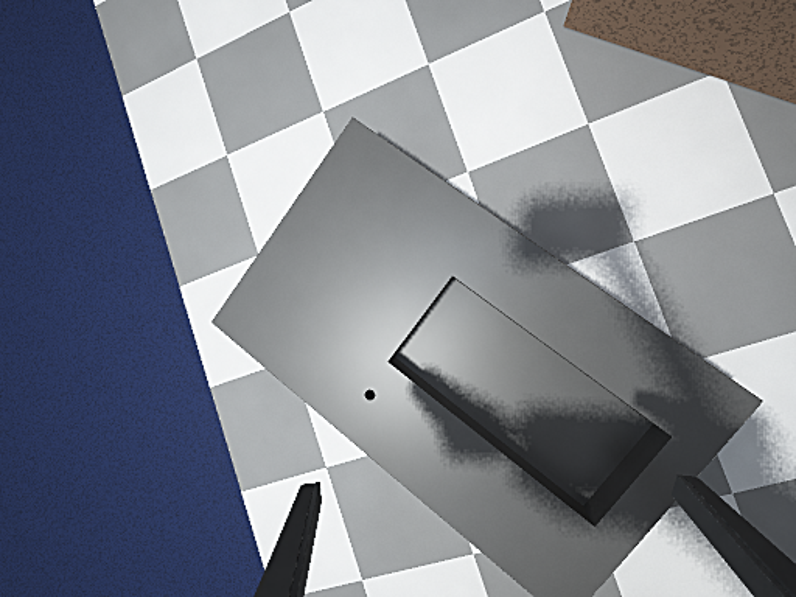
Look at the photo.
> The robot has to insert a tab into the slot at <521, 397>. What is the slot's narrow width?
Approx. 4.7 cm.
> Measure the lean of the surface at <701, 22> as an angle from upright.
Approx. 0°.
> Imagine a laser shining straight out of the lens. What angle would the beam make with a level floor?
Approx. 80°.
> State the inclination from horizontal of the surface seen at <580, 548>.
Approx. 0°.
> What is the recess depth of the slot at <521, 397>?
Approx. 1.7 cm.
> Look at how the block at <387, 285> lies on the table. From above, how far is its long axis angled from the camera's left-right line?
Approx. 37°.
